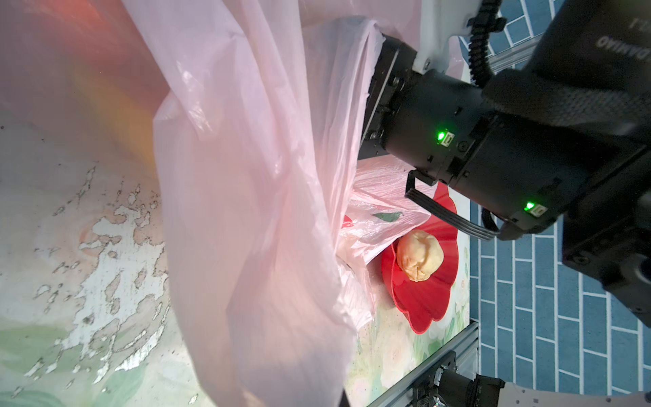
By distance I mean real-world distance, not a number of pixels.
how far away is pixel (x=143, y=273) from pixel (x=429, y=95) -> It comes to 22.7 cm.
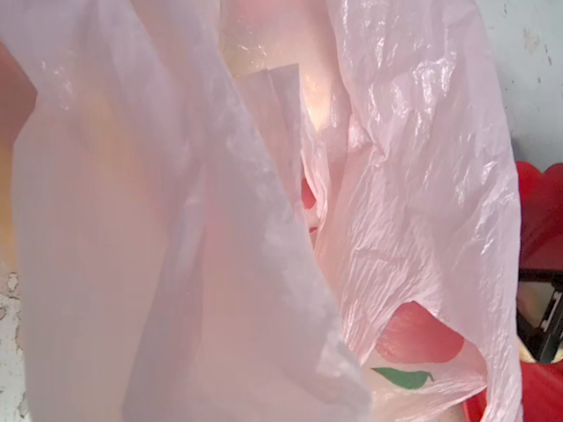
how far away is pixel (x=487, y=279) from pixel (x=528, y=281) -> It comes to 15.4 cm.
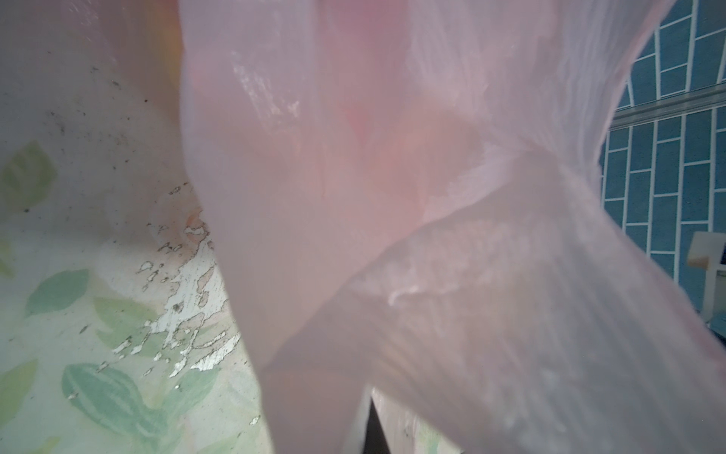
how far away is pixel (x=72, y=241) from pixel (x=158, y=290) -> It comes to 4.6 cm.
